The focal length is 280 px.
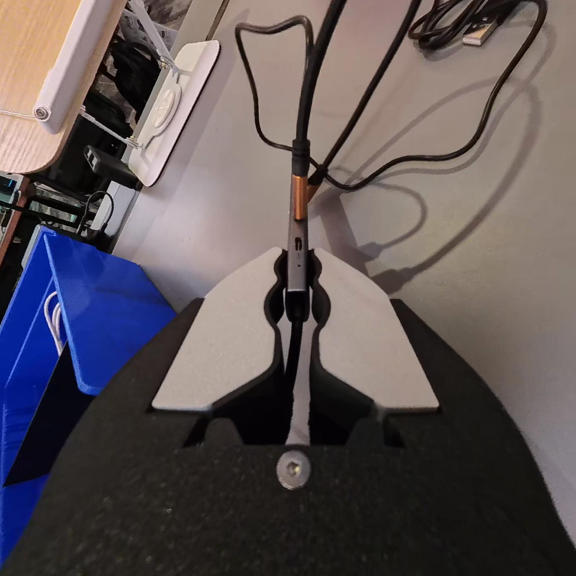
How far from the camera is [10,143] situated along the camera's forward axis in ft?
0.998

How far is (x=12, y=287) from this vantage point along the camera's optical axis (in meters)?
2.044

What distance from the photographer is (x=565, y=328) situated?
106mm

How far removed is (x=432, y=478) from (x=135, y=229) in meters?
0.466

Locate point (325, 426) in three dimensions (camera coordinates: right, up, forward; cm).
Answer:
(2.2, -7.8, 16.3)

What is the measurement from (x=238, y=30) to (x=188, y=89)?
0.367 feet

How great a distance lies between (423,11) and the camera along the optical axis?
175 millimetres

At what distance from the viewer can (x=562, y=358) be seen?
4.15 inches

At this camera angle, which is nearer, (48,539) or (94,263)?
(48,539)

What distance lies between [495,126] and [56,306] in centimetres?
44.4

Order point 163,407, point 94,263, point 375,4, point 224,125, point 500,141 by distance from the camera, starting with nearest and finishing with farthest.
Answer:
1. point 163,407
2. point 500,141
3. point 375,4
4. point 94,263
5. point 224,125

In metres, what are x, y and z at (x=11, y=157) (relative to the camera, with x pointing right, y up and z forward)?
(-0.296, 0.141, 0.308)

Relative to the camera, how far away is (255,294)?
0.318 ft

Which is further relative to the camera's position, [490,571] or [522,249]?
[522,249]

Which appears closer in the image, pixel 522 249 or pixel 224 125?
pixel 522 249

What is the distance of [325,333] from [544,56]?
17.5cm

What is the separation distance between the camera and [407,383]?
0.068m

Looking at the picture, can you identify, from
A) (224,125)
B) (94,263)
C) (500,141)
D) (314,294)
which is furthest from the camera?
(224,125)

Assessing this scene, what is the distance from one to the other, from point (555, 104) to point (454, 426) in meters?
0.156

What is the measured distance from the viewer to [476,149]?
0.454ft

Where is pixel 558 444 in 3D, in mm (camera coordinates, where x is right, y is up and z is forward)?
(100, -57, 102)

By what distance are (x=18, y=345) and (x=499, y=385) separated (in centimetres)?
46.9

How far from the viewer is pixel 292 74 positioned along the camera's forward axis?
254 millimetres
